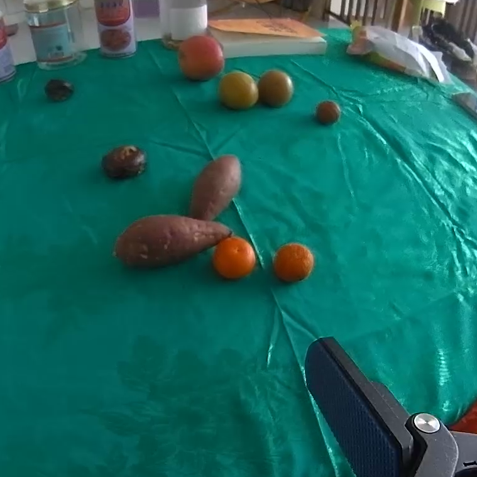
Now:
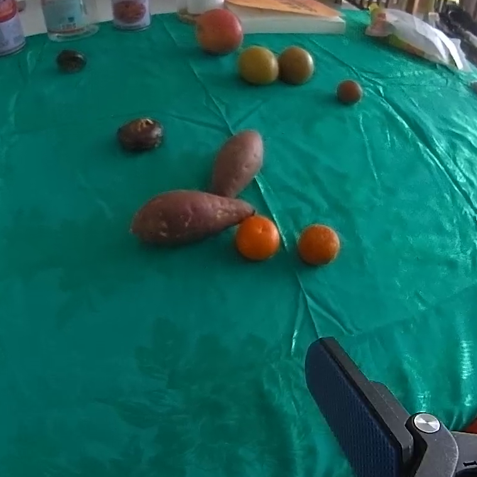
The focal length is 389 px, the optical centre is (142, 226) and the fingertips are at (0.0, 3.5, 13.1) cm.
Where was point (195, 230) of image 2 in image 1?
[174, 252]
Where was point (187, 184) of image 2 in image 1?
[167, 209]
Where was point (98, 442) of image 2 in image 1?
[84, 449]
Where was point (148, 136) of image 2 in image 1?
[131, 164]
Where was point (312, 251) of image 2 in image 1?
[286, 268]
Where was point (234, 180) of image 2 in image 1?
[212, 203]
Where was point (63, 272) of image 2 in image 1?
[50, 293]
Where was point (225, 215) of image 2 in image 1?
[203, 237]
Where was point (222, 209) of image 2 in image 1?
[199, 232]
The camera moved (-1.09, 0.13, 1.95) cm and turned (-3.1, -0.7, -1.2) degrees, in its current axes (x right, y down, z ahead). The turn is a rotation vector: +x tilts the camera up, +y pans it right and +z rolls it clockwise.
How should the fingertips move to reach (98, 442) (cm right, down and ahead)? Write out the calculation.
Same point in image 1: (84, 449)
Lens distortion: too large to triangulate
Depth by eye ≈ 20.5 cm
Right of the camera ≈ -2.6 cm
Down from the camera ≈ 12.8 cm
From the fingertips = (right, down, depth) − fingertips = (-2.6, 12.8, 20.5) − (0.0, 3.5, 13.1) = (-2.6, 9.3, 7.4) cm
If I closed now, would that point be between the fingertips? no
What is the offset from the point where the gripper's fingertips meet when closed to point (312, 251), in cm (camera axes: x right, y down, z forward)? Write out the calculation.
Same point in image 1: (286, 268)
Lens distortion: too large to triangulate
Depth by eye ≈ 26.7 cm
Right of the camera ≈ 12.5 cm
Down from the camera ≈ 1.8 cm
From the fingertips = (right, down, depth) − fingertips = (12.5, 1.8, 26.7) − (0.0, 3.5, 13.1) = (12.5, -1.7, 13.6) cm
If I closed now, would that point be between the fingertips? no
